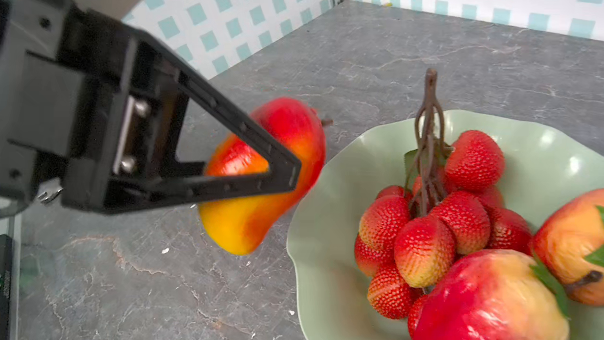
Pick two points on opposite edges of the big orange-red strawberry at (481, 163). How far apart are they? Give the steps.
True size ≈ 3.5 cm
Edge pixels: (452, 152), (502, 171)
Size in the image = √((502 − 452)² + (171 − 152)²) = 53 px
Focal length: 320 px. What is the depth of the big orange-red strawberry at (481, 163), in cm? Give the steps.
Distance = focal length × true size / size in the image = 320 × 3.5 / 53 = 21.1 cm
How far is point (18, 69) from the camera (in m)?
0.098
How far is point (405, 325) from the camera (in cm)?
22.9
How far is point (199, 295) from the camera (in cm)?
30.0
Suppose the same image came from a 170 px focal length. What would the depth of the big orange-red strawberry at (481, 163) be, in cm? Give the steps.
Distance = focal length × true size / size in the image = 170 × 3.5 / 53 = 11.2 cm
